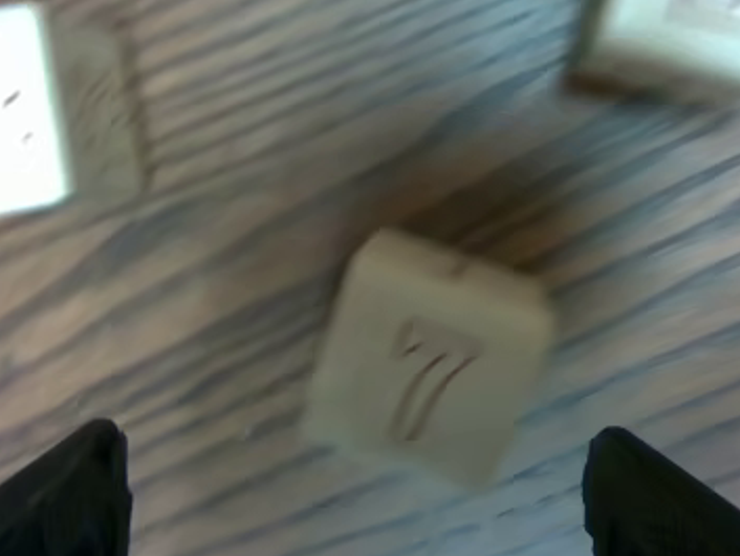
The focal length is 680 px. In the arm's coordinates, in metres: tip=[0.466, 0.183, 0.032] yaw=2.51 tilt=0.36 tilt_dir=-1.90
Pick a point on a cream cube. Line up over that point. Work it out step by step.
Cream cube: pixel (5, 112)
Where the gripper would land: (380, 427)
Offset right in the picture ≈ -0.059 m
Offset up in the picture ≈ 0.049 m
Picture right, in the arm's axes = (cos(yaw), sin(yaw)) = (cos(2.51), sin(2.51)) = (-0.807, 0.590)
Picture up, in the arm's axes = (-sin(yaw), cos(yaw)) = (-0.590, -0.807)
Move = offset right × picture right + offset up × picture up = -0.059 × (-0.807, 0.590) + 0.049 × (-0.590, -0.807) = (0.019, -0.074) m
Target = tip + move = (0.466, 0.183) + (0.019, -0.074) = (0.485, 0.109) m
Distance to move = √(0.019² + (-0.074)²) = 0.076 m
Lined up already (within 0.02 m)? 0.076 ≥ 0.02, so no
